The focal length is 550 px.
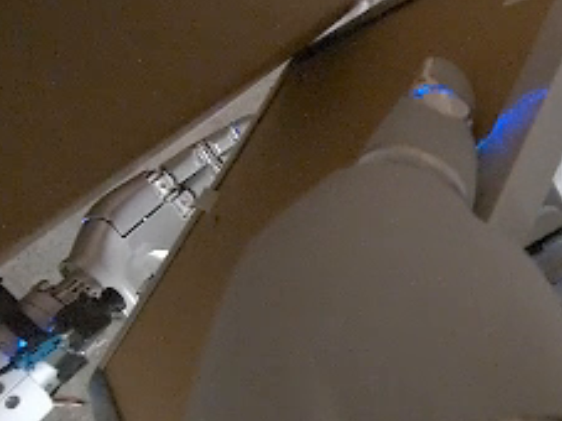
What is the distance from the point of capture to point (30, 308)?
18.47 inches

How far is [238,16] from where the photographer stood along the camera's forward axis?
225mm

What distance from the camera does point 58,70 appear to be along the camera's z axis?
7.34 inches

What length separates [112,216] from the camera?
0.51 meters

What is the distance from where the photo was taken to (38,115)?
181 millimetres

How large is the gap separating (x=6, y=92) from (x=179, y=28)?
56 mm

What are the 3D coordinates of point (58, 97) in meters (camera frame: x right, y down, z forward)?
(-0.056, -0.028, 0.185)

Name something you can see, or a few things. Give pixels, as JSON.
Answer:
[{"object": "board", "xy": [335, 105]}]

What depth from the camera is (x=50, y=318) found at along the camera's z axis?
0.46 metres

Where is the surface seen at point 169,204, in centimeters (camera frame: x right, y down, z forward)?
(-8.3, -0.3, 52.4)

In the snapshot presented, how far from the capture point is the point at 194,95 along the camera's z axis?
0.21 m

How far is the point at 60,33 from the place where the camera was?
189mm
